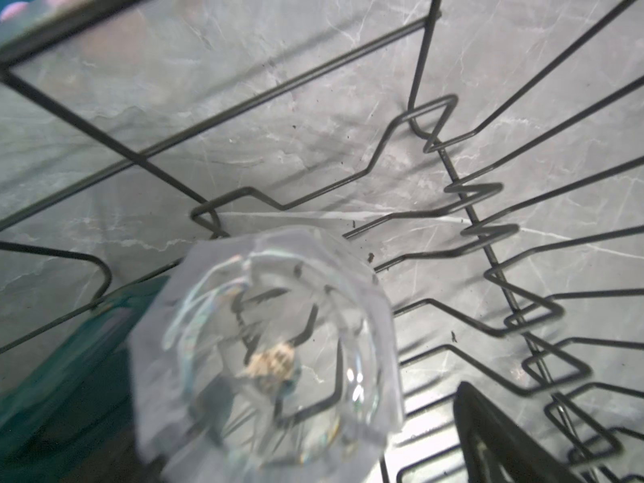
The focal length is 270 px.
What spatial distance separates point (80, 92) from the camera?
191 mm

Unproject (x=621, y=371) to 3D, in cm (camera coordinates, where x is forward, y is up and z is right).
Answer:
(16.7, -7.6, 18.9)

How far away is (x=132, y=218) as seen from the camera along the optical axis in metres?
0.18

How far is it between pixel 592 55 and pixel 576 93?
2.6 centimetres

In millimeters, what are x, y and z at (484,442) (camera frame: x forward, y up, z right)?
(77, -54, 47)

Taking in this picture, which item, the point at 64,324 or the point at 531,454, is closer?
the point at 531,454

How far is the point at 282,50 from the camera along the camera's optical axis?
18.6 centimetres

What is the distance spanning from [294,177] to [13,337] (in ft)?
0.72

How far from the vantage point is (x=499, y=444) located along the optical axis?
69 mm

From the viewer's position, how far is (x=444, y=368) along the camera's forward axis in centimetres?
17.1

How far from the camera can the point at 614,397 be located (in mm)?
167

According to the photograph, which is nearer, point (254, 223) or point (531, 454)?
point (531, 454)

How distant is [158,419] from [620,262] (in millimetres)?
256

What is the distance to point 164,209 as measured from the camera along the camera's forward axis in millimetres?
184

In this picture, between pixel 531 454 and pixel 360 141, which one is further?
pixel 360 141

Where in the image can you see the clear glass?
[270,351]

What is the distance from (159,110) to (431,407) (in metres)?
0.26

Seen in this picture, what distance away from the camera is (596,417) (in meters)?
0.17
